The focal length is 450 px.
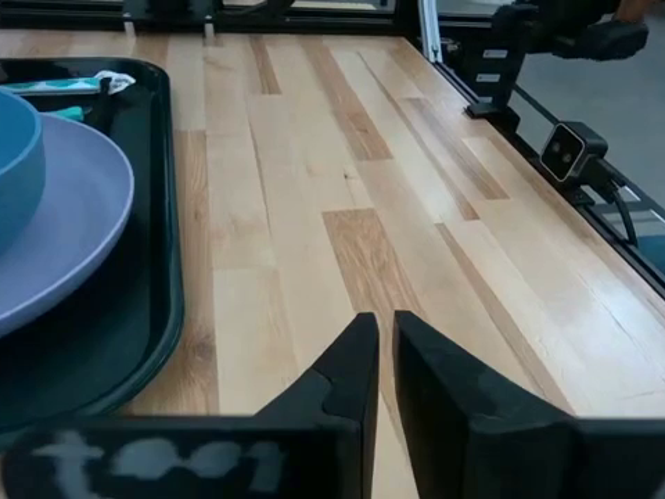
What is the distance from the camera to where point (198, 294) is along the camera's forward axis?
0.296 meters

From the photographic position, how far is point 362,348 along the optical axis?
0.273ft

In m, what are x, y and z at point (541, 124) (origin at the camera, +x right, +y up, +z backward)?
(1.278, 0.768, -2.702)

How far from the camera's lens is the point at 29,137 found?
0.290 metres

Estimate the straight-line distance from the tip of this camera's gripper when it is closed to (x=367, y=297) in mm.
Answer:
197

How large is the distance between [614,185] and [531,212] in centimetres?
7.8

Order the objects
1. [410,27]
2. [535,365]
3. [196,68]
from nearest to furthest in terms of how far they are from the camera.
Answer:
[535,365], [196,68], [410,27]

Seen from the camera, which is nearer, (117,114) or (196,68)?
(117,114)

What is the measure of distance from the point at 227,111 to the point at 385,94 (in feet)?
0.643

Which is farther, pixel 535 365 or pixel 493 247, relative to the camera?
pixel 493 247

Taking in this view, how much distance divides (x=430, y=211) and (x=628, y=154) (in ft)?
8.809

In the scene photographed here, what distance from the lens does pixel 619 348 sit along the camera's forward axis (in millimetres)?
288

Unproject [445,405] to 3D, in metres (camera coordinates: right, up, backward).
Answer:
(0.017, -0.023, -0.066)

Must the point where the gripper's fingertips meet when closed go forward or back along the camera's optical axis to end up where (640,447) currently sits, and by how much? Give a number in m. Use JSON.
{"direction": "back", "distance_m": 0.074}

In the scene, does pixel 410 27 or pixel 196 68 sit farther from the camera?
pixel 410 27

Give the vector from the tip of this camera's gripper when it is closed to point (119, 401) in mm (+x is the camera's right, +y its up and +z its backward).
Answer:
(-115, -52, -107)

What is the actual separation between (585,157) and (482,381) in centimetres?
40.3

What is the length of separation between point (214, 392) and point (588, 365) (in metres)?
0.228

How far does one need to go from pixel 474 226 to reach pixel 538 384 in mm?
149

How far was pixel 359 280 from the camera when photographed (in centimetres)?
31.6

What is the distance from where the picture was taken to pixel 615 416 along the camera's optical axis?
250 millimetres

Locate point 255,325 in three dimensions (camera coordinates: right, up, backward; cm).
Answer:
(-4.8, -4.7, -28.1)

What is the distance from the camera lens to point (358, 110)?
519mm

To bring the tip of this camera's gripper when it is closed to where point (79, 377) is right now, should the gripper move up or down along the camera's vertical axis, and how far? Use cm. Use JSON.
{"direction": "down", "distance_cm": 4.8}

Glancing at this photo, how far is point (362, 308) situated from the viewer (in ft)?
0.975

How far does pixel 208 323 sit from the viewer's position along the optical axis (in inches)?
10.97

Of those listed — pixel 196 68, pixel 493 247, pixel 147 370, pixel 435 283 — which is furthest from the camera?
pixel 196 68
